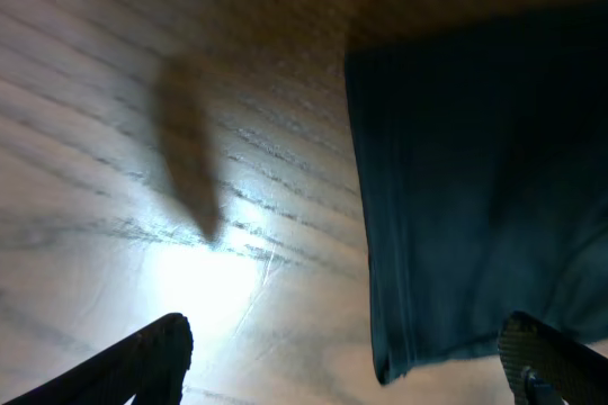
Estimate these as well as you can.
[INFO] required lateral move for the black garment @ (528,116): Right
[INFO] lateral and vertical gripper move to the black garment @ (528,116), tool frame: 2.2 inches right, 1.9 inches up
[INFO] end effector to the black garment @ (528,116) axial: 1.5 inches
